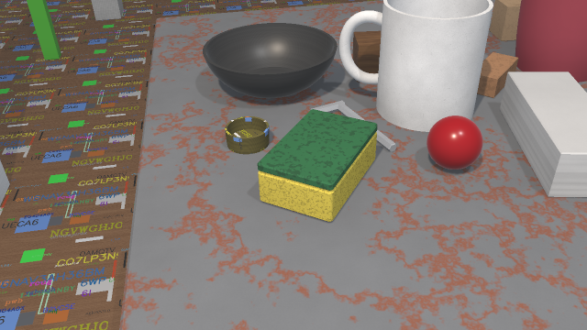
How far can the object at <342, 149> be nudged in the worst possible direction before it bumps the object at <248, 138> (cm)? 3 cm
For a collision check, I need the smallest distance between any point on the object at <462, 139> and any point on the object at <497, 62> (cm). 10 cm
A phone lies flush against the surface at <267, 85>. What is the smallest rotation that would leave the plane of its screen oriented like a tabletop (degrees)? 63°
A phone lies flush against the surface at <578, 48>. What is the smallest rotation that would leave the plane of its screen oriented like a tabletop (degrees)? 85°
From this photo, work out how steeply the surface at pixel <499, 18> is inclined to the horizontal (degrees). 90°
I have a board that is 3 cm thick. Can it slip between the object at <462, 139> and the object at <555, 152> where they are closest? Yes
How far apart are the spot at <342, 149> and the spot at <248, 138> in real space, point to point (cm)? 9 cm
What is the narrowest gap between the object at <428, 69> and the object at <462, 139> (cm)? 3 cm
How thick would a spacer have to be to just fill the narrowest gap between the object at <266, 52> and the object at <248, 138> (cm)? 3 cm
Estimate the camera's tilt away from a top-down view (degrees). 56°
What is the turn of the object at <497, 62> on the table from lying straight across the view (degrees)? 53°
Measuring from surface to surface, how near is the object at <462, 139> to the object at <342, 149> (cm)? 4 cm
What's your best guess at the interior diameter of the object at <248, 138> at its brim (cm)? 3 cm
